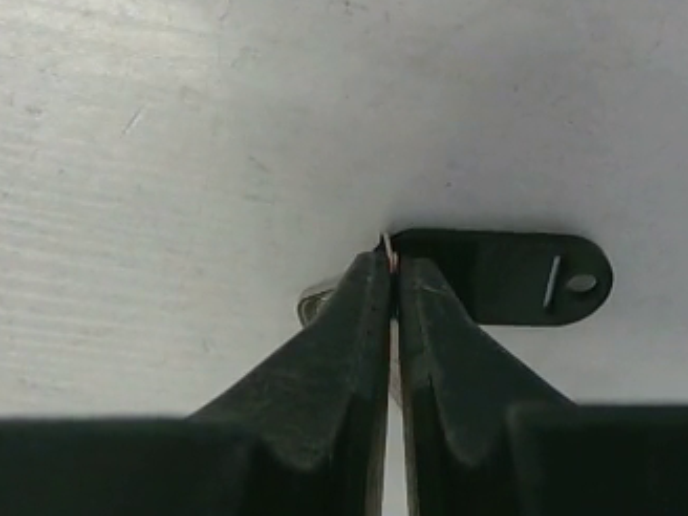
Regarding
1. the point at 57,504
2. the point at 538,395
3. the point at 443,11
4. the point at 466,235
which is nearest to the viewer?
the point at 57,504

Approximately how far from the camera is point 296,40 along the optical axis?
0.136 m

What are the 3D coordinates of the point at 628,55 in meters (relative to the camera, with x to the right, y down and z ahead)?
(0.050, -0.035, 0.139)

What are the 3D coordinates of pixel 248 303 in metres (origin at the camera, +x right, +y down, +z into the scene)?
(-0.018, 0.008, 0.166)

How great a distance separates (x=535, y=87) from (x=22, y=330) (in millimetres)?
109

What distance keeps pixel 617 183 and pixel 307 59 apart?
0.063 meters

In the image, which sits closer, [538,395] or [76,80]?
[538,395]

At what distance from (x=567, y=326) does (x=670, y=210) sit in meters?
0.032

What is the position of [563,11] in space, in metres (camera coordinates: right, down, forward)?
(0.037, -0.042, 0.134)

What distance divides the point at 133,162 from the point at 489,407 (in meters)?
0.090

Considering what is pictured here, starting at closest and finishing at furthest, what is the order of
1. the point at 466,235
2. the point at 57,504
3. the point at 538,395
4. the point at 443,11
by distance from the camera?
the point at 57,504 < the point at 538,395 < the point at 443,11 < the point at 466,235

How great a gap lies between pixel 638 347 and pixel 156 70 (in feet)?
0.373

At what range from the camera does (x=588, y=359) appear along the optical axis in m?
0.177

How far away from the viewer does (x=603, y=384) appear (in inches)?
7.13

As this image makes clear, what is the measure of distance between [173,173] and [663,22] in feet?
0.296

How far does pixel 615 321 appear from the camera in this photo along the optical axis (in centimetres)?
17.1

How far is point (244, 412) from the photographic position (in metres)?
0.082

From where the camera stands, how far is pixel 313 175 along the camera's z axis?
0.150m

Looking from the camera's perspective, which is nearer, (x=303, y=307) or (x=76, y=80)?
(x=76, y=80)

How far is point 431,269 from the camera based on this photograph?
0.440 feet

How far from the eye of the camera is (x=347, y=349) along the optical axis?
0.100m

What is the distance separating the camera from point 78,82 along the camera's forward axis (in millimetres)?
140

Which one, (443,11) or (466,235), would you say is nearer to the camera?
(443,11)
